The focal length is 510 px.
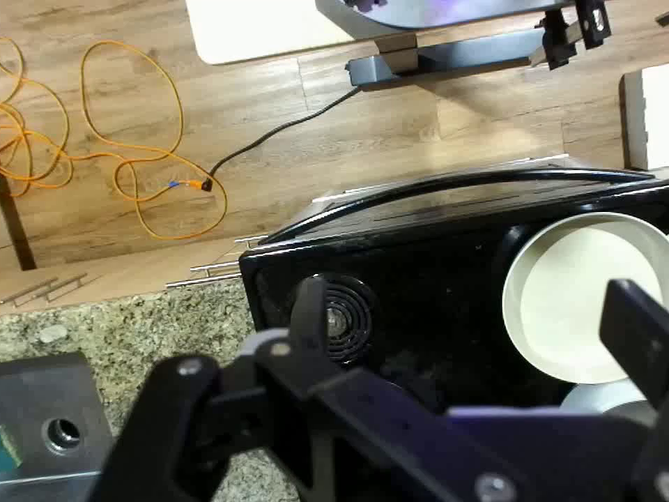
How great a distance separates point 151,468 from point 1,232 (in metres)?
2.024

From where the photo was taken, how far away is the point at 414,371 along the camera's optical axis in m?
0.965

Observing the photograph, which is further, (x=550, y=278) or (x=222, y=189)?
(x=222, y=189)

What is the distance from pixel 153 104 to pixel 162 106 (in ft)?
0.096

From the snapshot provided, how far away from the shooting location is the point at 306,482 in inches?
4.11

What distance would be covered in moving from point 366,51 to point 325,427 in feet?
5.521

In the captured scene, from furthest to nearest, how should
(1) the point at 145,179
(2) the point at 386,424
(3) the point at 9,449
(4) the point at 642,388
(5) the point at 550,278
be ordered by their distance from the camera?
(1) the point at 145,179, (3) the point at 9,449, (5) the point at 550,278, (4) the point at 642,388, (2) the point at 386,424

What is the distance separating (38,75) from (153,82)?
0.397 metres

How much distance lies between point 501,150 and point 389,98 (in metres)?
0.411

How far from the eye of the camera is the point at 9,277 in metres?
1.554

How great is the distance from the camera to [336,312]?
95.8 centimetres

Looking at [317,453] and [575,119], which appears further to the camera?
[575,119]

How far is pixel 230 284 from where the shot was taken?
1.025 meters

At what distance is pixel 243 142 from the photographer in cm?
175.8

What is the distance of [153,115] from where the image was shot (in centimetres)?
177.8

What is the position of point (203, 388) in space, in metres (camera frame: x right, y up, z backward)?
(-0.026, -0.027, -0.103)

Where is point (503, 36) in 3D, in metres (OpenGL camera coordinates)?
(0.493, 0.626, -1.460)

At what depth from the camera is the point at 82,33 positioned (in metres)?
1.742

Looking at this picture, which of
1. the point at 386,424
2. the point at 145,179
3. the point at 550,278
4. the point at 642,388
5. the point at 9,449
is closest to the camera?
the point at 386,424

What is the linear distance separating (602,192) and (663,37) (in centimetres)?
100.3

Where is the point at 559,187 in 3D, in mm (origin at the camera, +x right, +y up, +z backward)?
(441, 124, -975)

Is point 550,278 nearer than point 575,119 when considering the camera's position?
Yes

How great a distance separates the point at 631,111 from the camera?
1547 mm
